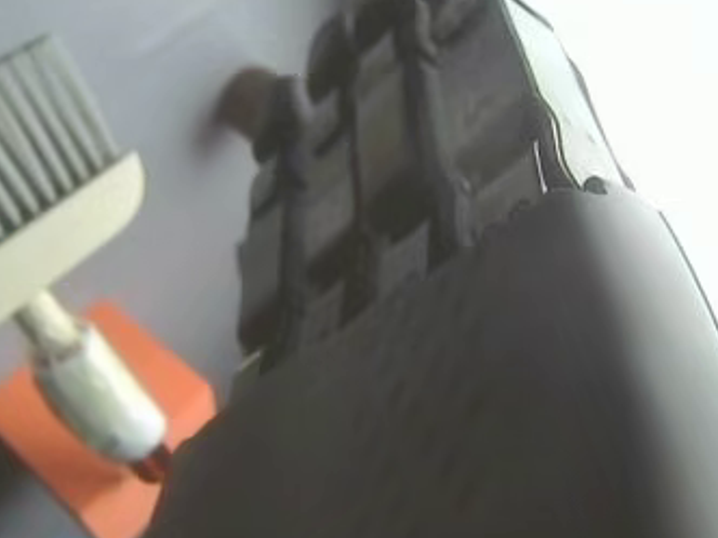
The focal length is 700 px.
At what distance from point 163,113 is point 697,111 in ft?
1.115

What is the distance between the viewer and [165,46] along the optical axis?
362 millimetres

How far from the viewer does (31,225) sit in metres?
0.307

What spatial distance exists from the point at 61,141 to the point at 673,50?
1.181ft

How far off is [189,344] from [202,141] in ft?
0.690

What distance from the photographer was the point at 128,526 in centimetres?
42.8

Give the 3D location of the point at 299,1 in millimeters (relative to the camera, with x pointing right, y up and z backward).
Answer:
(-38, 172, -434)

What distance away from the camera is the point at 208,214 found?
49.2 cm

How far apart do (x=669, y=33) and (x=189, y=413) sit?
0.369 meters

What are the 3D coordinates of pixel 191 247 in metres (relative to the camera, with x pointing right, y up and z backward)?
(-0.120, 0.016, -0.496)

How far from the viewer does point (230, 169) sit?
0.482 m

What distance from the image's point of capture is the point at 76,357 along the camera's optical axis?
33.3 cm

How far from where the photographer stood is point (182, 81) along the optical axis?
1.270 ft

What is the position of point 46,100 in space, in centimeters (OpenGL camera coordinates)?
(-14.1, 7.6, -30.4)

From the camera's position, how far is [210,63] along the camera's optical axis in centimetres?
40.0

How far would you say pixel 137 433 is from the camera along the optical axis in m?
0.364

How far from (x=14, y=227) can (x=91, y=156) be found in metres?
0.049
